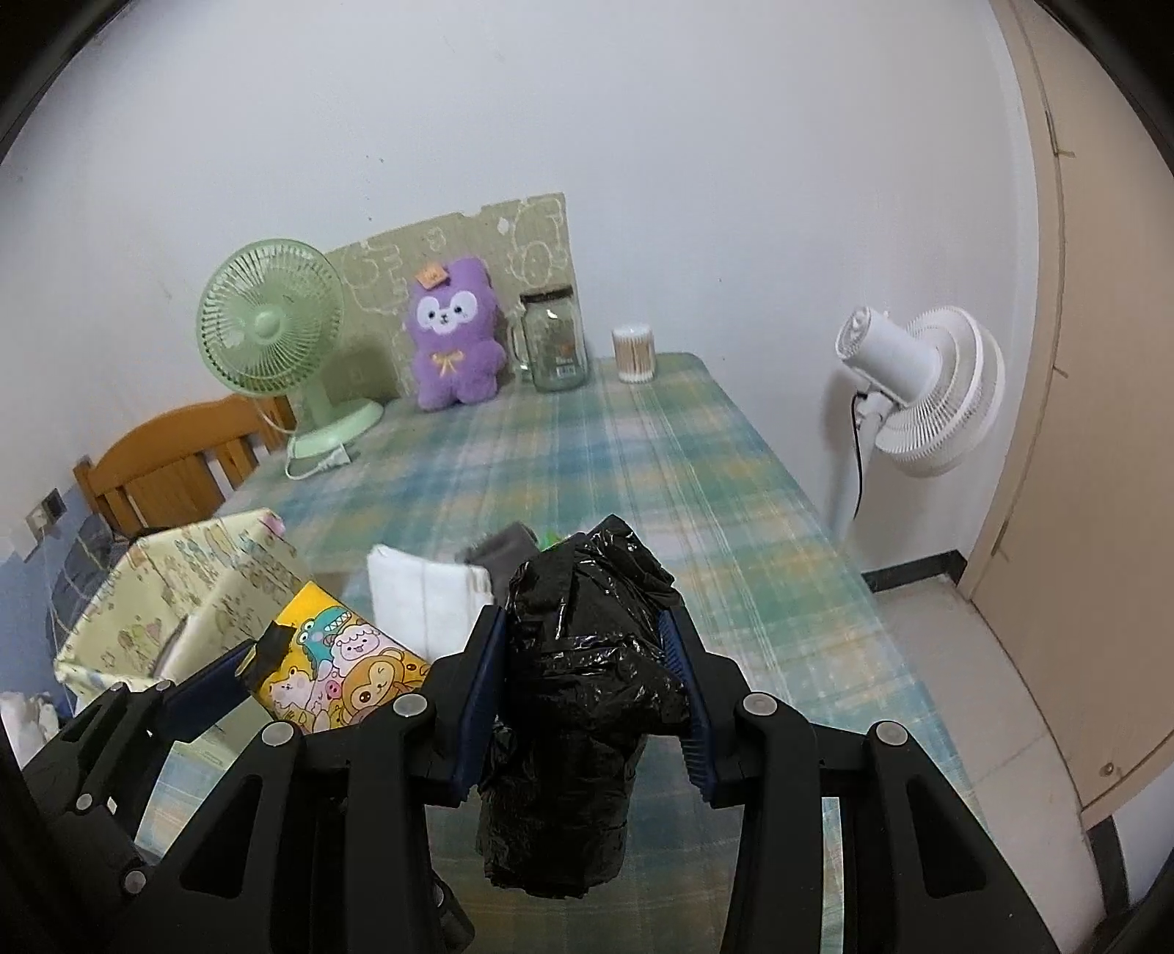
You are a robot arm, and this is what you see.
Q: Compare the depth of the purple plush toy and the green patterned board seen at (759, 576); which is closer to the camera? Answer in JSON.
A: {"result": "green patterned board"}
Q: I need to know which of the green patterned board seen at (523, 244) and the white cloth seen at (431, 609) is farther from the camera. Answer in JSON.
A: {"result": "green patterned board"}
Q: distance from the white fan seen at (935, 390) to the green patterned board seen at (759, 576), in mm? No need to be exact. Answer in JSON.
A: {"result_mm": 499}
